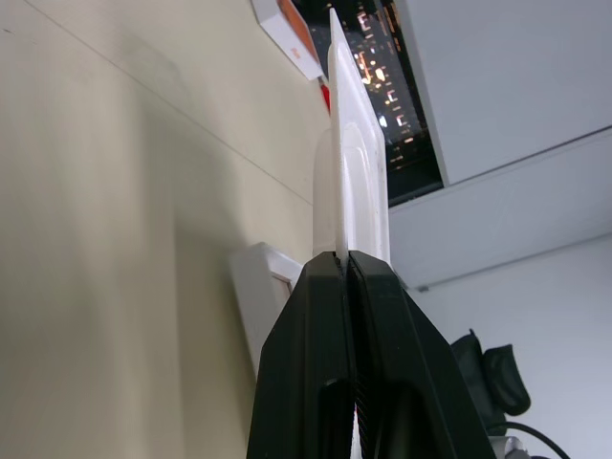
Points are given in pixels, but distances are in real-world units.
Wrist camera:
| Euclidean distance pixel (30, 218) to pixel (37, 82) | 6.3 centimetres |
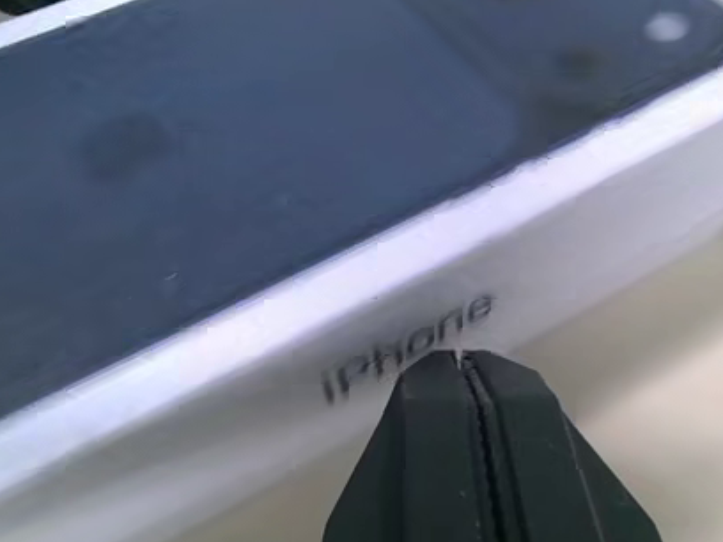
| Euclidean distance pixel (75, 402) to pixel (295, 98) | 5.4 centimetres |
